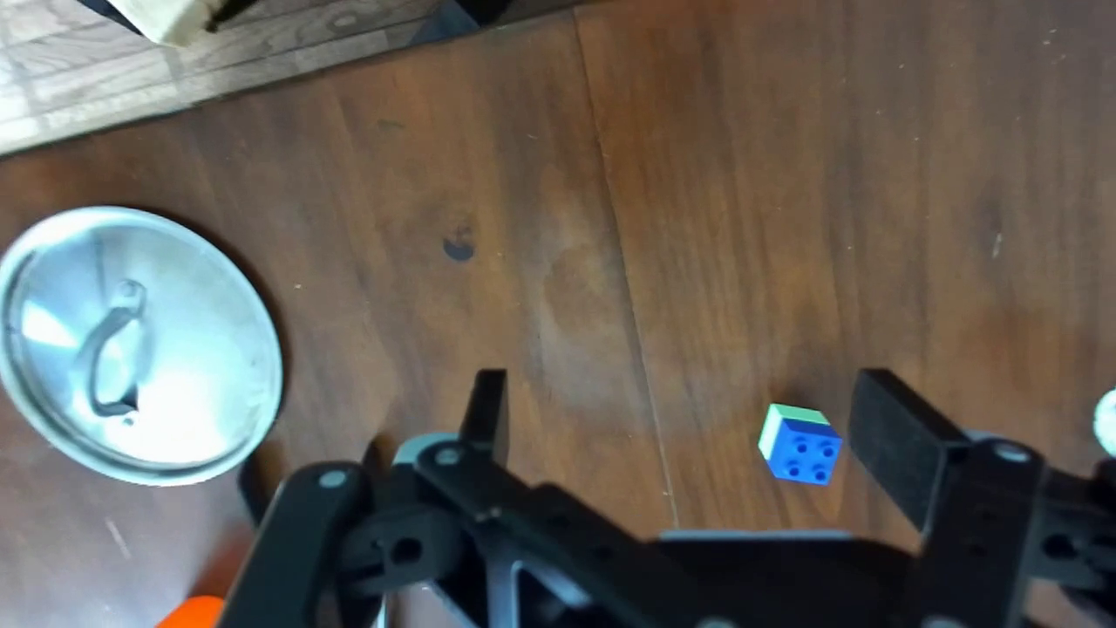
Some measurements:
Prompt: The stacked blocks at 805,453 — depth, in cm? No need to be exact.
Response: About 38 centimeters.

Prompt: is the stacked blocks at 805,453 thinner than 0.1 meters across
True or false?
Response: true

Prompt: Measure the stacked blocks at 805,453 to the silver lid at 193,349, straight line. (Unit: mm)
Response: Best guess: 394 millimeters.

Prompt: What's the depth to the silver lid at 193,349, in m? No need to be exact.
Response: Approximately 0.42 meters.

